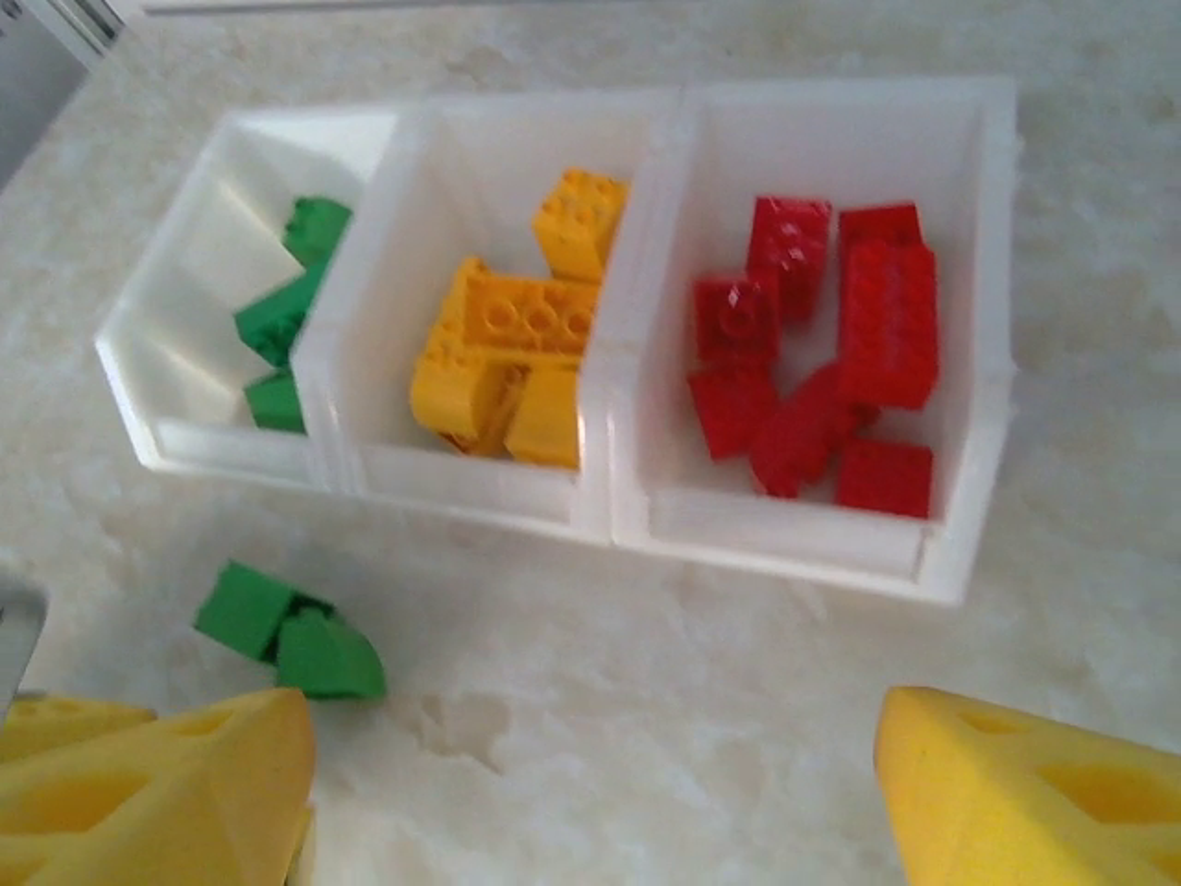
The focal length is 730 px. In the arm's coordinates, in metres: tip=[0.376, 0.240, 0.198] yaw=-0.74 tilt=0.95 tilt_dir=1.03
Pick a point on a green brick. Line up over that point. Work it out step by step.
Green brick: pixel (244, 613)
Spot straight below the gripper: (736, 785)
Gap right in the picture: about -0.191 m
Gap up in the picture: about 0.067 m
Picture right, in the arm's axes = (cos(yaw), sin(yaw)) = (cos(-0.74), sin(-0.74)) = (0.738, -0.674)
Picture up, in the arm's axes = (-sin(yaw), cos(yaw)) = (0.674, 0.738)
Move = gap right * picture right + gap up * picture up = -0.191 * (0.738, -0.674) + 0.067 * (0.674, 0.738) = (-0.096, 0.178) m
New position = tip + move = (0.376, 0.240) + (-0.096, 0.178) = (0.280, 0.418) m
Length of the move = sqrt((-0.096)^2 + 0.178^2) = 0.202 m
Lined up before the move (within 0.02 m)? 0.202 >= 0.02, so no
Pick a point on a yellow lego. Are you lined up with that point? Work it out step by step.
Yellow lego: pixel (576, 222)
Spot straight below the gripper: (736, 785)
Gap right in the picture: about -0.034 m
Gap up in the picture: about 0.194 m
Picture right, in the arm's axes = (cos(yaw), sin(yaw)) = (cos(-0.74), sin(-0.74)) = (0.738, -0.674)
Picture up, in the arm's axes = (-sin(yaw), cos(yaw)) = (0.674, 0.738)
Move = gap right * picture right + gap up * picture up = -0.034 * (0.738, -0.674) + 0.194 * (0.674, 0.738) = (0.106, 0.166) m
New position = tip + move = (0.376, 0.240) + (0.106, 0.166) = (0.482, 0.406) m
Length of the move = sqrt(0.106^2 + 0.166^2) = 0.197 m
Lined up (within 0.02 m)? 0.197 >= 0.02, so no
